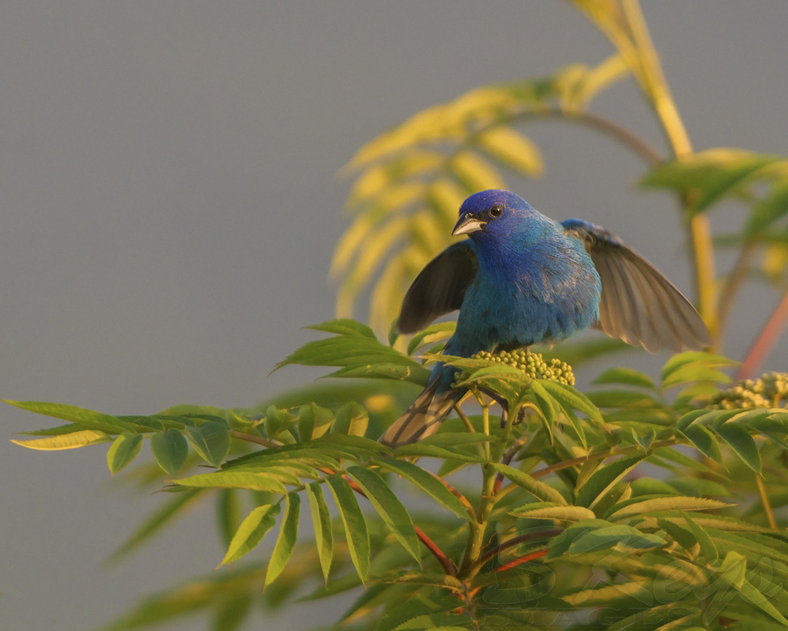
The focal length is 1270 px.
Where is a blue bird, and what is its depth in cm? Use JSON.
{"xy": [534, 296], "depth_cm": 45.8}
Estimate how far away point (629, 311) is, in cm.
48.5
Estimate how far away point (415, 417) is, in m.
0.419
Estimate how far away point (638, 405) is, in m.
0.439
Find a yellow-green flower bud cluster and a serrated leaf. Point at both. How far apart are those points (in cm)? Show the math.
Yellow-green flower bud cluster: at (528, 366), depth ≈ 38.0 cm
Serrated leaf: at (667, 506), depth ≈ 36.2 cm
Offset in the image plane ≈ 5.4 cm
Depth offset = 38.0 - 36.2 = 1.8 cm
Total distance = sqrt(offset in the image plane^2 + depth offset^2) = sqrt(5.4^2 + 1.8^2) = 5.7 cm
